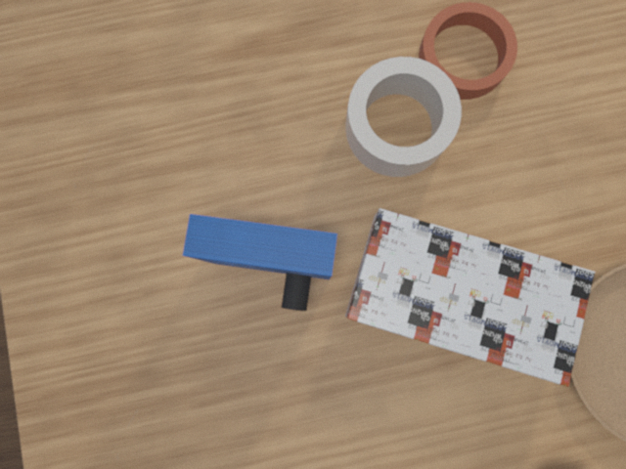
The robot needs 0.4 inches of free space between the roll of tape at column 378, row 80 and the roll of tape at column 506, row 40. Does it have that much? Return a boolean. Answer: False
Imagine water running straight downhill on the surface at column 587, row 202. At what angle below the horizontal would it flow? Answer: 0°.
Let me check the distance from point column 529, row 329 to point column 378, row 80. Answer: 10.9 inches.
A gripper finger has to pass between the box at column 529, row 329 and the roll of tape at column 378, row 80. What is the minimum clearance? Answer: 1.8 inches.
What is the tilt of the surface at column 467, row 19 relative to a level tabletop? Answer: 90°.
